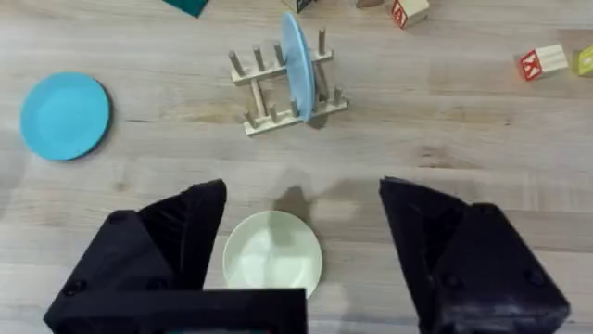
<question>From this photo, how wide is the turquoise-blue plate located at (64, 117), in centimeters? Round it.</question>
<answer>12</answer>
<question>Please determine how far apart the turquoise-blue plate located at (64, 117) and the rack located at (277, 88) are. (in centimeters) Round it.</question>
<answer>27</answer>
